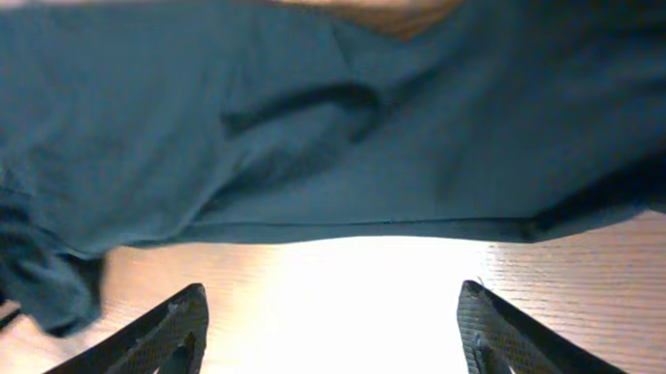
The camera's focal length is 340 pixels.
If the jaws kept going straight ahead, would they pass within 0.04 m of the long black garment at 215,119? (Y/N)
N.

How far does the long black garment at 215,119 lie from the point of view of this shot? Use a full sentence.
The estimated depth of the long black garment at 215,119 from the camera is 0.25 m.

